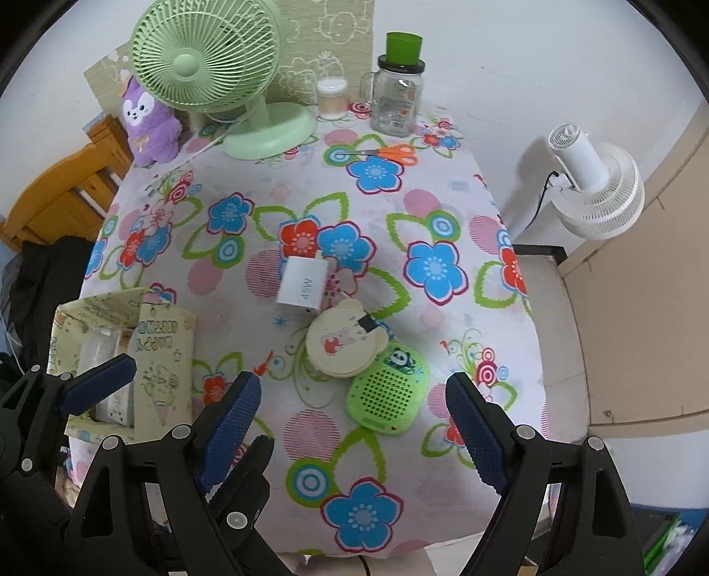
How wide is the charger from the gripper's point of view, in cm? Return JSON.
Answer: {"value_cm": 4.8}
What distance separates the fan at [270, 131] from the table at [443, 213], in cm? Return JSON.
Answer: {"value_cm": 31.5}
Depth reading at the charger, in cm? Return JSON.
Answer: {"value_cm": 27.8}
